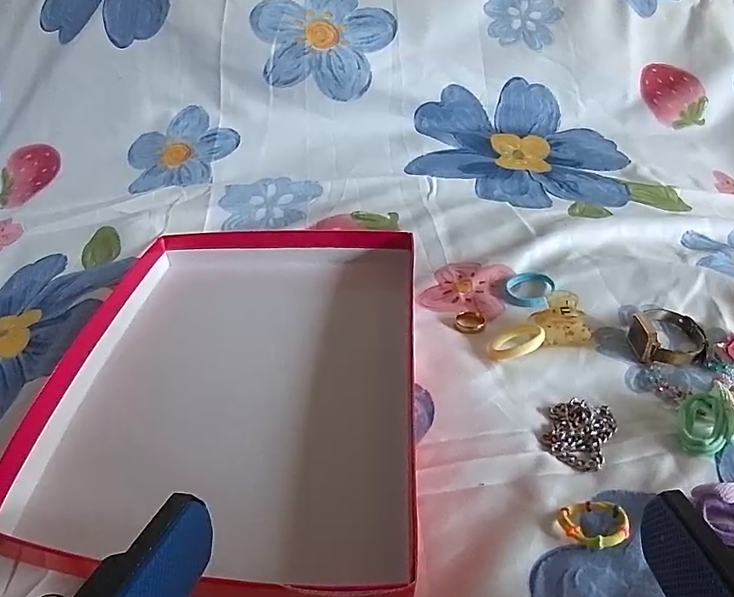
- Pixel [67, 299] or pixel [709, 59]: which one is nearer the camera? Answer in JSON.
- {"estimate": "pixel [67, 299]"}
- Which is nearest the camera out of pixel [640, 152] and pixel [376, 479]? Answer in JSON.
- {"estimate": "pixel [376, 479]"}
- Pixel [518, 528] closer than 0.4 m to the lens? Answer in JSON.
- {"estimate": true}
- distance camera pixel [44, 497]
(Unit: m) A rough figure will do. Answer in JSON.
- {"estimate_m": 0.24}
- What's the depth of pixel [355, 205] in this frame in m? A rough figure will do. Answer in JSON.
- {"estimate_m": 0.54}
